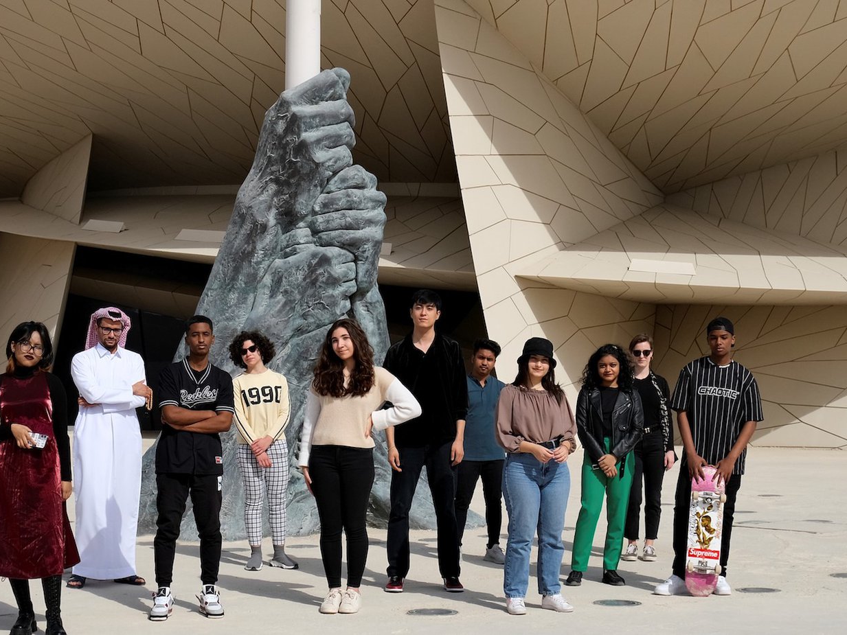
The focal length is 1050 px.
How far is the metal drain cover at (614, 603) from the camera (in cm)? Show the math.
Endpoints: (593, 602), (641, 602)
Real span ~ 24.5 cm
Span in pixels = 641 - 593 = 48 px
Distance = focal length * real span / span in pixels = 1050 * 24.5 / 48 = 535.9 cm
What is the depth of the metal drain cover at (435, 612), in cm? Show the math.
Endpoints: (406, 612), (457, 612)
Real span ~ 25.0 cm
Span in pixels = 457 - 406 = 51 px
Distance = focal length * real span / span in pixels = 1050 * 25.0 / 51 = 514.7 cm
